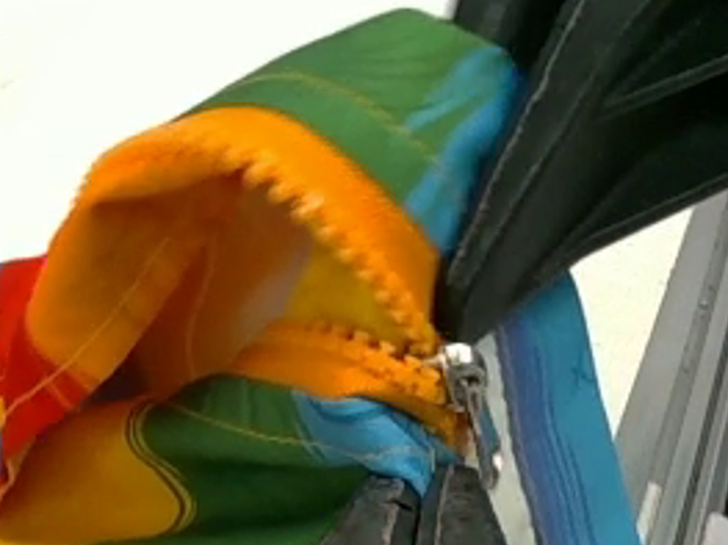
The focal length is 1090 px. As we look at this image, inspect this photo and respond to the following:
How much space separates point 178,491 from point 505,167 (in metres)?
0.069

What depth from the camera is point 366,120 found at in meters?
0.146

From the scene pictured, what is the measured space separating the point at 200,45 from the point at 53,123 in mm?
91

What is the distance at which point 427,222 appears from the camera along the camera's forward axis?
0.146 meters

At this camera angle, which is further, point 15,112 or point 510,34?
point 15,112

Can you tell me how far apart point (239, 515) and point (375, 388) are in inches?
1.36

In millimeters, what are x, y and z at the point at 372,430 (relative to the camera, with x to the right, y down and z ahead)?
(1, 20, 139)

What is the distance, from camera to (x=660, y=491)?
0.434m

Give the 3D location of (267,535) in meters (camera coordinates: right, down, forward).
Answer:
(-0.014, 0.038, 0.158)

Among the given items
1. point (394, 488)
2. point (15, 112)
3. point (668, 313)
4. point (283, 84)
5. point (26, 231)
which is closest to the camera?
point (394, 488)

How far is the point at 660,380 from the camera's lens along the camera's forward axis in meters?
0.479

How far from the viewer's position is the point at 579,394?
0.185 m

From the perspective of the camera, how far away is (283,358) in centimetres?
14.9

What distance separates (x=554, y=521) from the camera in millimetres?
185

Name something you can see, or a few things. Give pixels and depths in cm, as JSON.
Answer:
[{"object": "orange zipper teeth", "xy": [297, 195], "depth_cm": 14.2}]

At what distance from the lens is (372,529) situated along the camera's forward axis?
0.376ft

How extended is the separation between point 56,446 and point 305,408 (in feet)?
0.196

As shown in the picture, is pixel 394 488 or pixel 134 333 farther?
pixel 134 333
